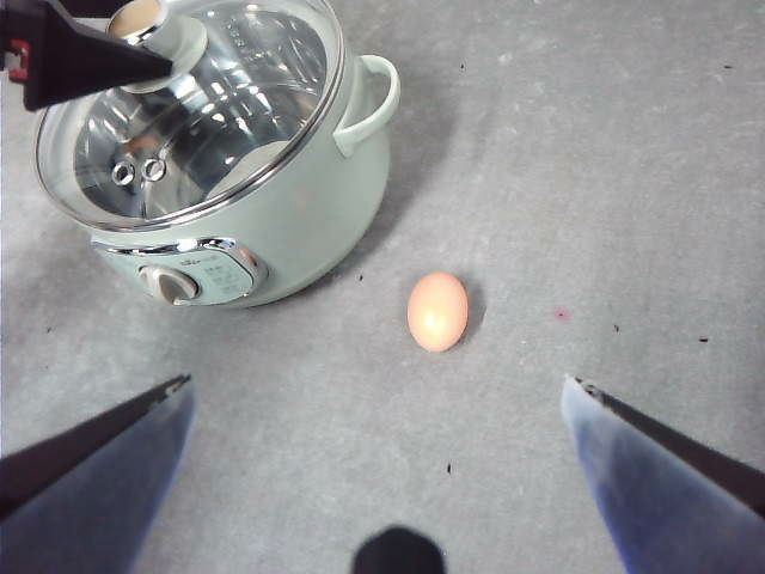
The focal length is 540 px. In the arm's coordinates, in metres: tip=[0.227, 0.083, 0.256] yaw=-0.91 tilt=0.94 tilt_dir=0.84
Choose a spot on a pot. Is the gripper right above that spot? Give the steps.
Pot: at (216, 157)
Going straight down, the gripper lands at: (479, 525)
Error right in the image: about -0.203 m
Error up in the image: about 0.300 m
Image right, in the arm's axes = (cos(yaw), sin(yaw)) = (cos(-0.91), sin(-0.91)) = (0.614, -0.790)
Image up, in the arm's axes = (-sin(yaw), cos(yaw)) = (0.790, 0.614)
Move = error right * image right + error up * image up = -0.203 * (0.614, -0.790) + 0.300 * (0.790, 0.614) = (0.112, 0.345) m
New position = tip + move = (0.227, 0.083) + (0.112, 0.345) = (0.339, 0.428) m
Distance to move = sqrt(0.112^2 + 0.345^2) = 0.363 m
Lined up (within 0.02 m)? 0.363 >= 0.02, so no
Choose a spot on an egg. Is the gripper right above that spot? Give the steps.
Egg: at (436, 311)
Going straight down, the gripper lands at: (479, 525)
Error right in the image: about -0.015 m
Error up in the image: about 0.129 m
Image right, in the arm's axes = (cos(yaw), sin(yaw)) = (cos(-0.91), sin(-0.91)) = (0.614, -0.790)
Image up, in the arm's axes = (-sin(yaw), cos(yaw)) = (0.790, 0.614)
Move = error right * image right + error up * image up = -0.015 * (0.614, -0.790) + 0.129 * (0.790, 0.614) = (0.093, 0.091) m
New position = tip + move = (0.227, 0.083) + (0.093, 0.091) = (0.320, 0.174) m
Distance to move = sqrt(0.093^2 + 0.091^2) = 0.130 m
Lined up (within 0.02 m)? 0.130 >= 0.02, so no
